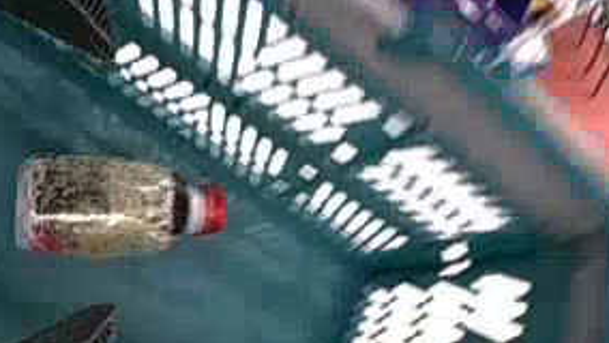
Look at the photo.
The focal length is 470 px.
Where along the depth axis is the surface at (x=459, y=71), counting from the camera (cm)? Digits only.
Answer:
21.6
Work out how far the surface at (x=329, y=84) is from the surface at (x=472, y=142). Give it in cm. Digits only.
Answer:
8.3
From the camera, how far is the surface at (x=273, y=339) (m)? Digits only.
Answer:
0.386
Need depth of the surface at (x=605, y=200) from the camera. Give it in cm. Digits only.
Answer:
24.6
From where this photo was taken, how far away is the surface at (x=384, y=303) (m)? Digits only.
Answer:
0.389
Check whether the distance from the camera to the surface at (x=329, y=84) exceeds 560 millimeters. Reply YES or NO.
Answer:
NO
